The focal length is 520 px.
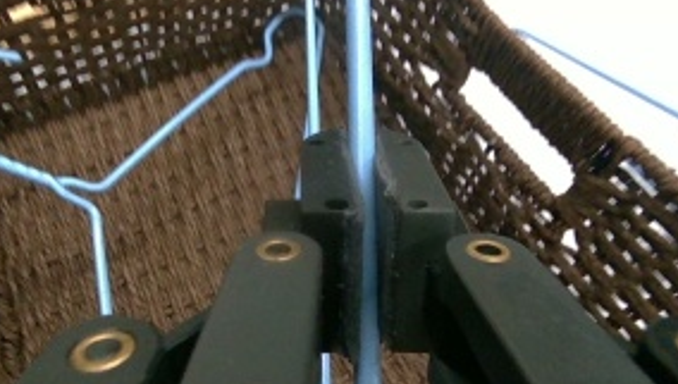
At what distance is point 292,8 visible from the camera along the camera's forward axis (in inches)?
14.40

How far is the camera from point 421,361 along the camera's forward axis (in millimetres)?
259

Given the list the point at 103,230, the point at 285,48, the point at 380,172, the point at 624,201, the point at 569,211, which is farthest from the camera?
the point at 285,48

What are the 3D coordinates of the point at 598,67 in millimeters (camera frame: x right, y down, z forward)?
(199, -95, 410)

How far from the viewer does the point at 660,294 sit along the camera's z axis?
0.711 feet

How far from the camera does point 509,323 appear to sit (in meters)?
0.06

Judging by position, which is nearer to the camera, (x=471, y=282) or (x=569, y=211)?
(x=471, y=282)

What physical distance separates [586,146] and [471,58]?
0.07 metres

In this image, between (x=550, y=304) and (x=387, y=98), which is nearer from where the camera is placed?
(x=550, y=304)

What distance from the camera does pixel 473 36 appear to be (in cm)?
25.8

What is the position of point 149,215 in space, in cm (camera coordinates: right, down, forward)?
(-10.5, 1.3, 28.3)

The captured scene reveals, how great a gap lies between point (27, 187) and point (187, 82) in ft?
0.38

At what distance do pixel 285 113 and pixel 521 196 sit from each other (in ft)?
0.51

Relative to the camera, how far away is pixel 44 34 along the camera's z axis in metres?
0.28

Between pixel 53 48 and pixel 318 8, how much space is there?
175mm

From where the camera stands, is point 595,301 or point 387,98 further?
point 387,98

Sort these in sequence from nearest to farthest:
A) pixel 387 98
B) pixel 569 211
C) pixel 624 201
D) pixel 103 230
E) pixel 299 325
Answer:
pixel 299 325 → pixel 624 201 → pixel 569 211 → pixel 103 230 → pixel 387 98

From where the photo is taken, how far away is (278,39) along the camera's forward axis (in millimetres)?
369

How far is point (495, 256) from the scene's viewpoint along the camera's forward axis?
0.254 feet

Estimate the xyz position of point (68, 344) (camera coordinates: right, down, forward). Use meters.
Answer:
(-0.032, 0.018, 0.059)

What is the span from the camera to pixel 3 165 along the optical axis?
0.28 meters

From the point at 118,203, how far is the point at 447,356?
0.25m

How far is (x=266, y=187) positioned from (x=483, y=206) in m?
0.12
